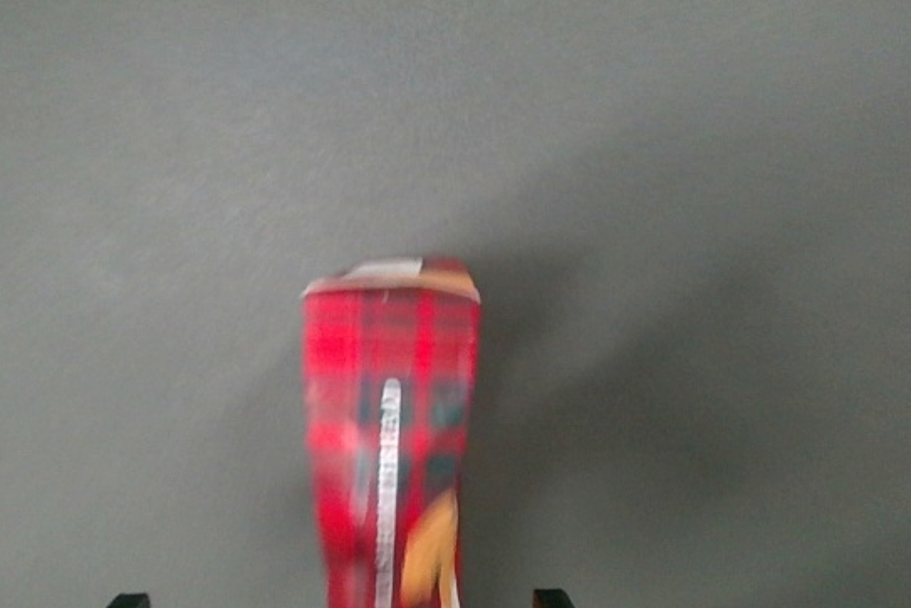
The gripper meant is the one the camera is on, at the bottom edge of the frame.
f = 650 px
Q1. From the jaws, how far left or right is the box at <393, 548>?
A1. Right by 0.014 metres

